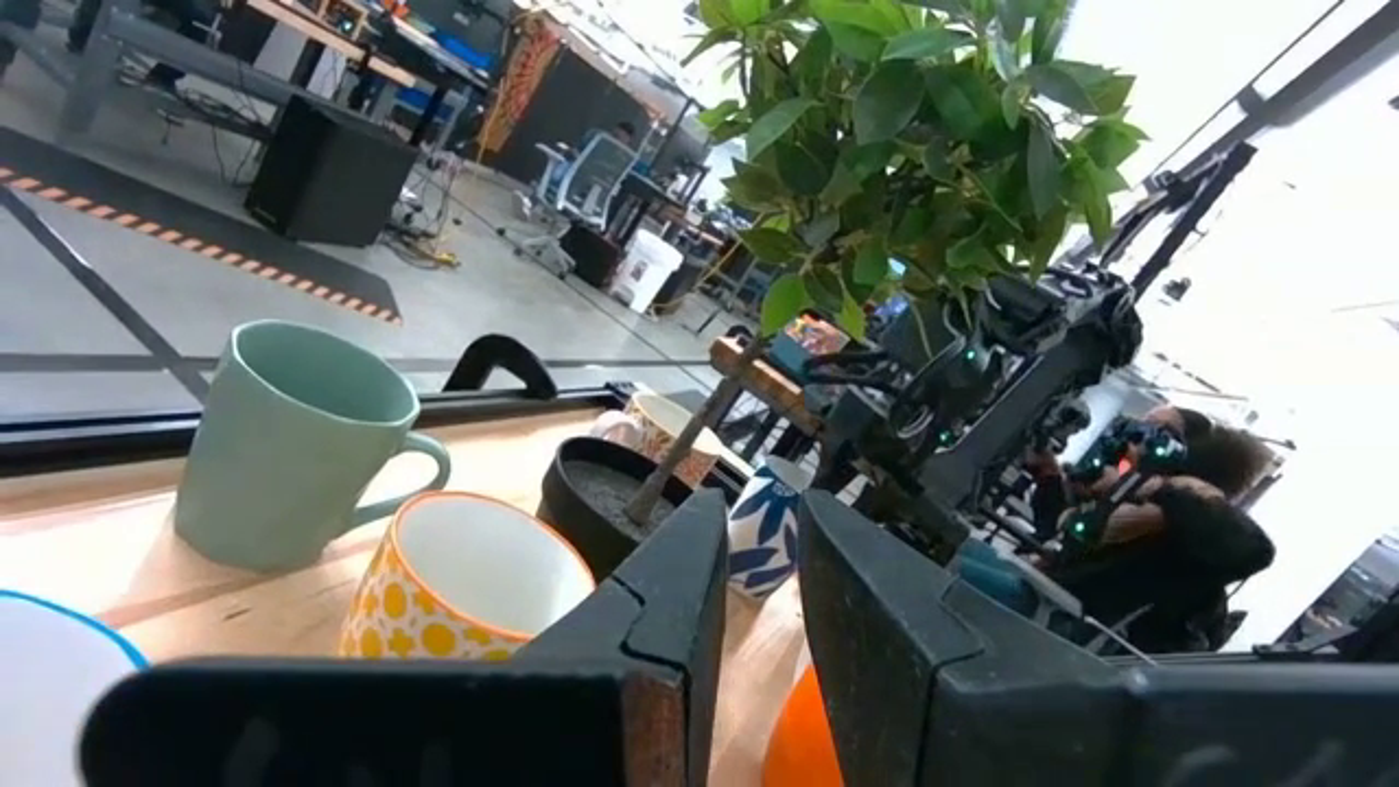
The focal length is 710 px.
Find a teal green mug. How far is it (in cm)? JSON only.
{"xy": [309, 418], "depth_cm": 30.8}
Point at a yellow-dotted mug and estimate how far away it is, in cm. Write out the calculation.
Pixel: (473, 580)
Edges: (365, 573), (592, 578)
Span in pixels = √((592 − 365)² + (578 − 573)²) = 227 px
Physical span ≈ 8.7 cm
Depth = focal length × physical span ÷ span in pixels = 710 × 8.7 ÷ 227 = 27.2 cm
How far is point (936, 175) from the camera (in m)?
0.321
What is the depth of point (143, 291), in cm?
211.7
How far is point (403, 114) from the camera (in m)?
3.935
